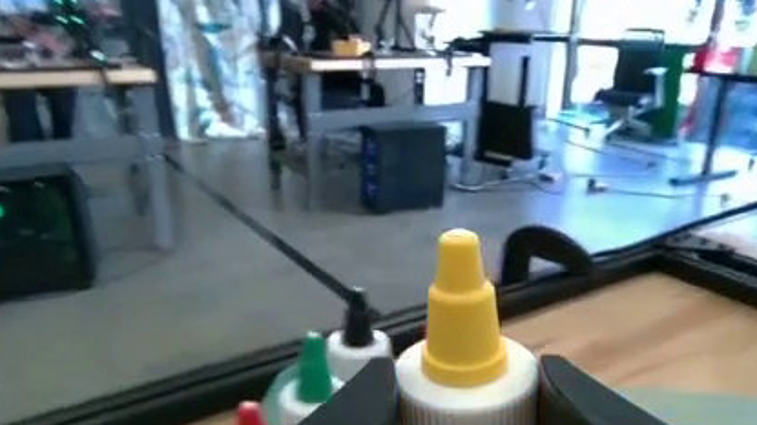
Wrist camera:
how wide the yellow cap near 464,354 is?
Answer: Approximately 1.1 centimetres.
Check the length of the yellow cap near 464,354.
Answer: That's around 2.6 centimetres.
Need depth of the yellow cap near 464,354 from the camera.
Answer: I'd say 9.8 centimetres.
